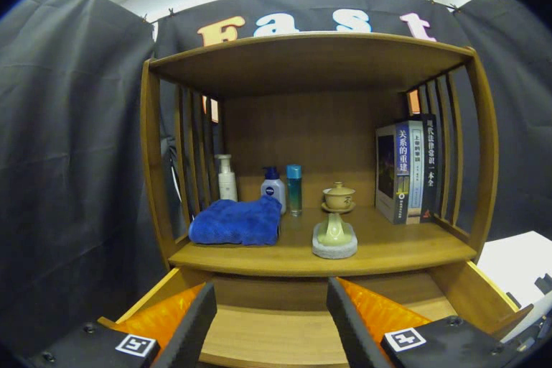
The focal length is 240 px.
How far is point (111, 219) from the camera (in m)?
0.812
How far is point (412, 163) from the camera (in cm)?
43.2
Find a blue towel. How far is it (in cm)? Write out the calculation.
Location: (233, 223)
Edge pixels: (194, 220), (279, 220)
Apparent size = 279 − 194 = 85 px
Actual size ≈ 15.8 cm
Distance = focal length × actual size ÷ apparent size = 240 × 15.8 ÷ 85 = 44.6 cm
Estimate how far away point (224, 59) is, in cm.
34.3
